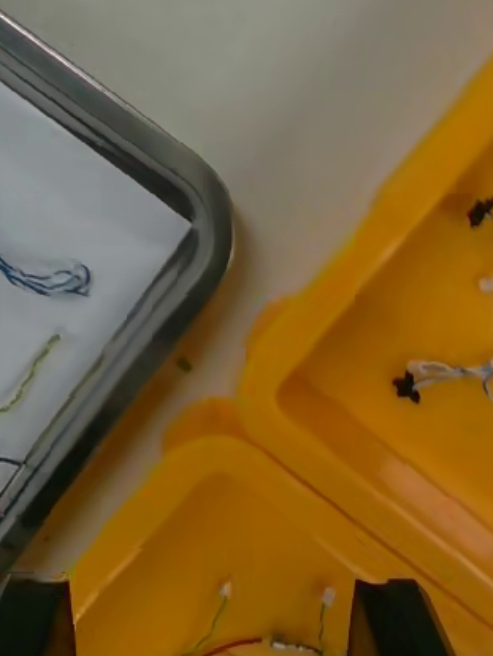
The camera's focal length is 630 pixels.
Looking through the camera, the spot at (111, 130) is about 9.4 in away.
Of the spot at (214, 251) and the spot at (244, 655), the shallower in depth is the spot at (214, 251).
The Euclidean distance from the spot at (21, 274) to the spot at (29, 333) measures 1.1 in.
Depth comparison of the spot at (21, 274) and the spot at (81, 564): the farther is the spot at (21, 274).
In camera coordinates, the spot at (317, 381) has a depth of 11.6 in.
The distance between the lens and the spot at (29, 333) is 11.1 in.
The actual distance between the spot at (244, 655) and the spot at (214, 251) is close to 8.2 in.
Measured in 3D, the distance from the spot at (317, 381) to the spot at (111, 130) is 5.7 in.
